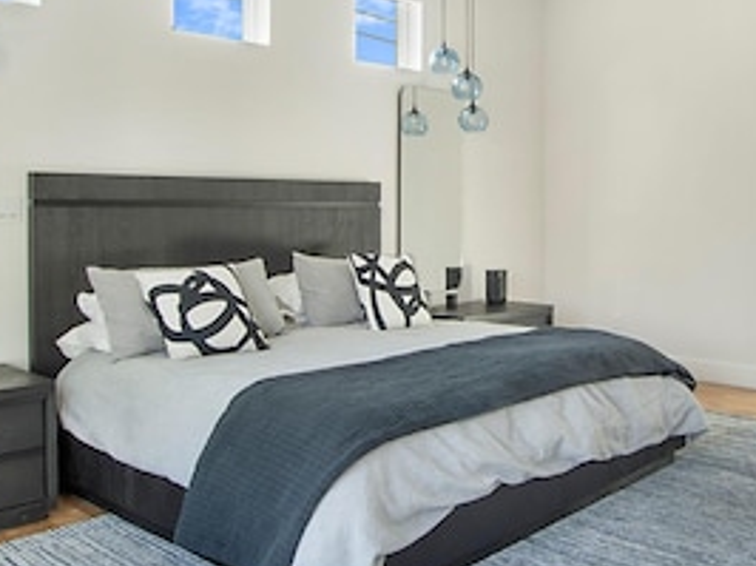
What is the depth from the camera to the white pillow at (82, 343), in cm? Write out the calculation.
Edges: (55, 344), (106, 334)
Physical span across the view ≈ 23.6 cm
Apparent span = √((106 − 55)² + (344 − 334)²) = 52 px
Focal length ≈ 870 px
Depth = focal length × physical span / apparent span = 870 × 23.6 / 52 = 394.8 cm
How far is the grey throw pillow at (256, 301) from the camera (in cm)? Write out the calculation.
Edges: (243, 260), (280, 334)
Physical span across the view ≈ 41.6 cm
Apparent span = √((280 − 243)² + (334 − 260)²) = 83 px
Depth = focal length × physical span / apparent span = 870 × 41.6 / 83 = 436.0 cm
